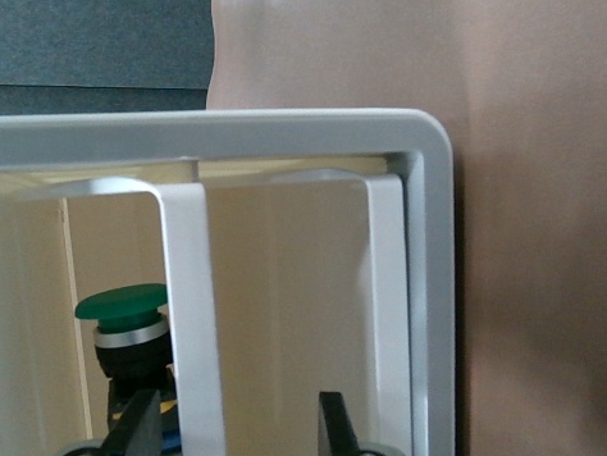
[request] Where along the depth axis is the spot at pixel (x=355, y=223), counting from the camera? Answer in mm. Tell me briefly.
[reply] Maybe 177 mm.
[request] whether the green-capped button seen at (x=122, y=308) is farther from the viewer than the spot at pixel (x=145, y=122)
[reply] Yes.
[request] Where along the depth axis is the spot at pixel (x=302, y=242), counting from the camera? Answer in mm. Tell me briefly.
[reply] Around 239 mm.
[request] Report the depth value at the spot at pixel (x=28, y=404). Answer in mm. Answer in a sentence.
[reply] It's about 167 mm away.
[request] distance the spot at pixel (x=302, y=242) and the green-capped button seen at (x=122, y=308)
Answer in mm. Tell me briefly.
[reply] 93 mm or so.
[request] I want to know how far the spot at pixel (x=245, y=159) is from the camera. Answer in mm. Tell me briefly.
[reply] Close to 137 mm.
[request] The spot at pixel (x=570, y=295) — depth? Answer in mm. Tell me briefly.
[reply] Looks like 131 mm.
